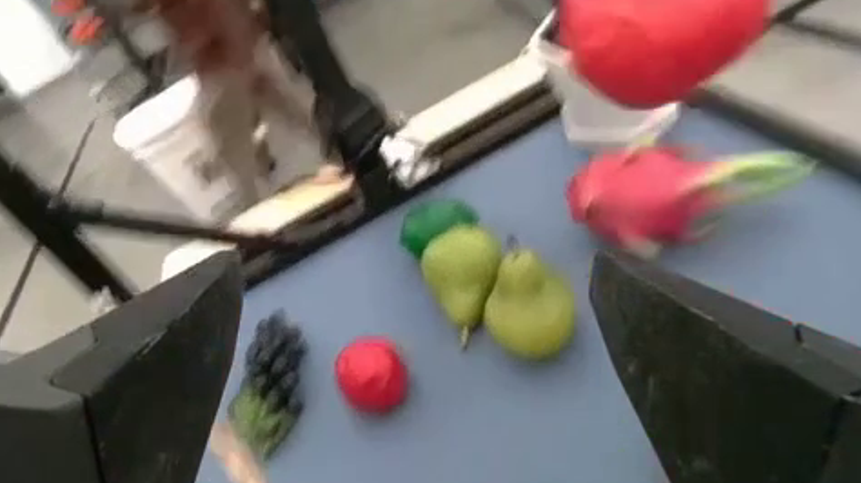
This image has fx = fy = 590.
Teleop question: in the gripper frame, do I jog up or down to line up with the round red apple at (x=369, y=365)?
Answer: down
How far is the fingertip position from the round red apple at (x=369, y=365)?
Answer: 437 mm
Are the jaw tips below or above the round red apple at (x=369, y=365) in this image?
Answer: above
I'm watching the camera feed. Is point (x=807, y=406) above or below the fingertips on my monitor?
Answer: below
